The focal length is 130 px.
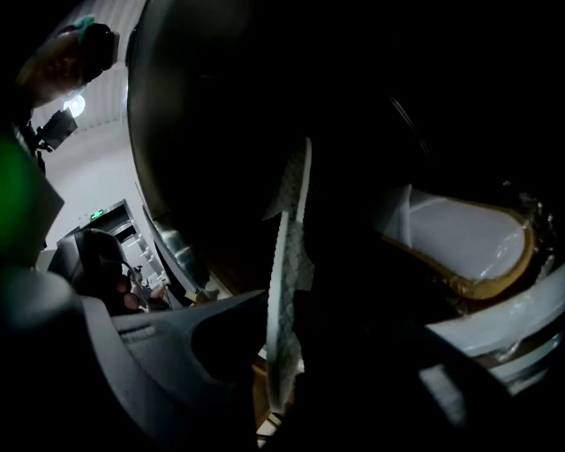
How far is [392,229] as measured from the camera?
14.1cm

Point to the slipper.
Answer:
[291,239]

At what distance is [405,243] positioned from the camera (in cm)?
11.2
